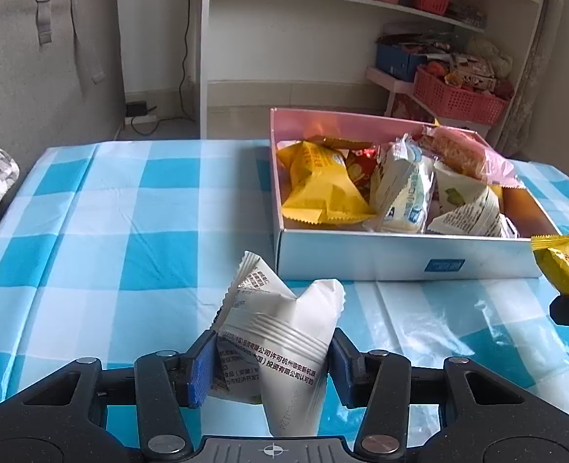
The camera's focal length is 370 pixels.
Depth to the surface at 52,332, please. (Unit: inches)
Roughly 7.6 in from the viewpoint.
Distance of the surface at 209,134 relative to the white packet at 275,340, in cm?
Just about 104.9 cm.
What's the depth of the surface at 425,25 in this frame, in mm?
Around 1132 mm.
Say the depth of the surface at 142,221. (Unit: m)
0.281 m, roughly.
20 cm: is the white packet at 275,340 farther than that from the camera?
no
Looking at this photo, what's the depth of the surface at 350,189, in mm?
About 275 mm from the camera.
